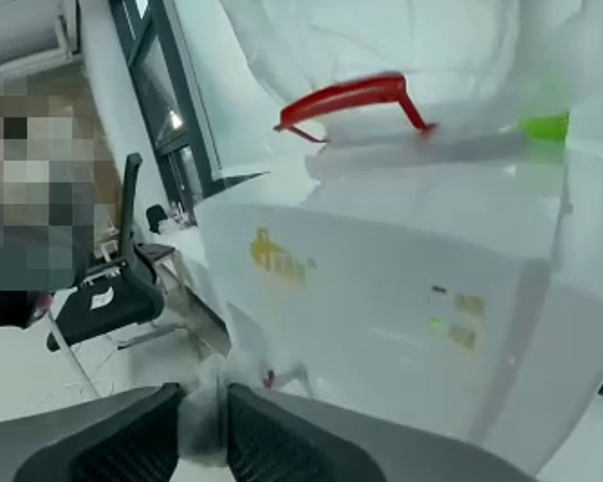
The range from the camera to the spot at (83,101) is 7 ft.
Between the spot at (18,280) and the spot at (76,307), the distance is 4 ft.
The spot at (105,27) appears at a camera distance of 5 ft.
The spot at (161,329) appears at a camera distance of 4 ft.
